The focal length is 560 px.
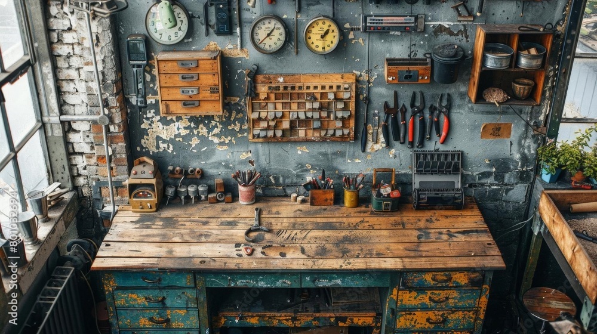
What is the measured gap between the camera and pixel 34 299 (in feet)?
11.5

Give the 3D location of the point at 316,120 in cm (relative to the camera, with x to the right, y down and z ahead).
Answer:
(12, -33, 397)

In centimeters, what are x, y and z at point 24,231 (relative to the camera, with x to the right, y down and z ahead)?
(-165, 39, 339)

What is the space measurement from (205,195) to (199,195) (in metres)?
0.07

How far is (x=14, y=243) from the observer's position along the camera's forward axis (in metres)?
3.13

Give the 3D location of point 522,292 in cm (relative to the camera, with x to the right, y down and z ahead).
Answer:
(170, 95, 427)

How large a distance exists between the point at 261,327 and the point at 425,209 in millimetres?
1538

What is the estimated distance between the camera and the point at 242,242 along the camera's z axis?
3.70 meters

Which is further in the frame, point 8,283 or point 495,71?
point 495,71

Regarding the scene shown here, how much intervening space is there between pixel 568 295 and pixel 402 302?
1.60 meters

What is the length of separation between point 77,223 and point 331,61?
7.33ft

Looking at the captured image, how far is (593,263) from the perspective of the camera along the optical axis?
3.10 metres

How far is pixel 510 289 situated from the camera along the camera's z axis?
178 inches

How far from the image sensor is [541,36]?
3.71 metres

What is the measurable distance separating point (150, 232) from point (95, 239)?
2.53 feet

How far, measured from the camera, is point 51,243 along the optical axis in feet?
12.1

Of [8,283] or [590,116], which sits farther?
[590,116]

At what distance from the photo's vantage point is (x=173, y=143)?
411 cm

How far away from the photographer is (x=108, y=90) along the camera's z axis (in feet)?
12.4

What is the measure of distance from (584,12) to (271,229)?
253 cm
